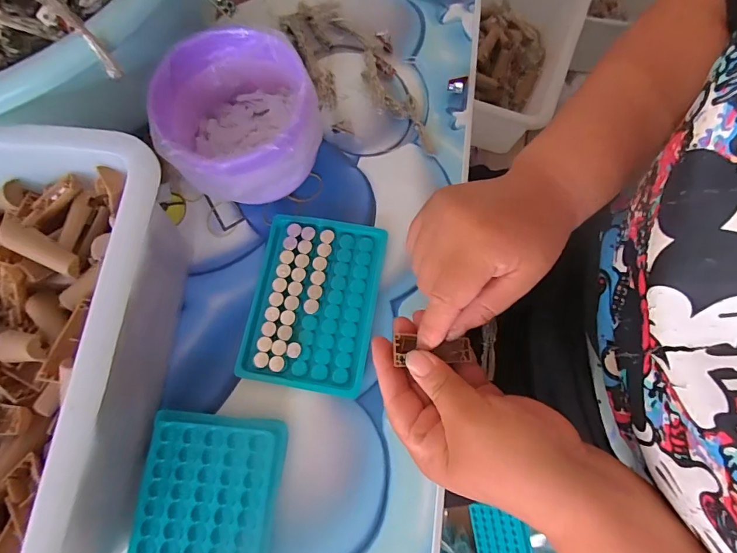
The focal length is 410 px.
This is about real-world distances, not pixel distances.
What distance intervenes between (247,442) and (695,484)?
25.1cm

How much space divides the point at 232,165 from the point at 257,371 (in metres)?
0.149

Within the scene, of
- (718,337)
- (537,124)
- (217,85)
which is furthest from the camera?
(537,124)

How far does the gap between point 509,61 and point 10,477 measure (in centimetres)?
71.8

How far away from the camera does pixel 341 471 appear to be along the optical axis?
0.944ft

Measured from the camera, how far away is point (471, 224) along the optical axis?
23.1cm

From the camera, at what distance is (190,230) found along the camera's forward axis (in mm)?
354

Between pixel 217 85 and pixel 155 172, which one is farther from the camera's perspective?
pixel 217 85

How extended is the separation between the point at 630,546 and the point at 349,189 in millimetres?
293

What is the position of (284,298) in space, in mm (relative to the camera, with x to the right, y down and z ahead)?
(-65, 17, 321)

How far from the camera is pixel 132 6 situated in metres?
0.251

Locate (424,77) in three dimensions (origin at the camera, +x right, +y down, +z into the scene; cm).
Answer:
(5.1, -18.2, 37.8)

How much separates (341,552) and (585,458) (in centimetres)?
17.1

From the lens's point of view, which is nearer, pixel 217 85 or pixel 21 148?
pixel 21 148

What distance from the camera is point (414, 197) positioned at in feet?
1.128

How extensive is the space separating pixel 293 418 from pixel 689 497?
0.229 m

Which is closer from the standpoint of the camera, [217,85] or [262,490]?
[262,490]

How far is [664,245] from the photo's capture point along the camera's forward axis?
19.9 cm

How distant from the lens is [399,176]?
352mm

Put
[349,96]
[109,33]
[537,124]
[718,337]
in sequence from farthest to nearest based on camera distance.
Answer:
1. [537,124]
2. [349,96]
3. [109,33]
4. [718,337]

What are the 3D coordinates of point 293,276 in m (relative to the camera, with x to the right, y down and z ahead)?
(-0.059, 0.000, 0.325)

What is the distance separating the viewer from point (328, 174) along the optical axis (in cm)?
35.8

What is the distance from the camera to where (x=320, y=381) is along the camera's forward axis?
0.307 m
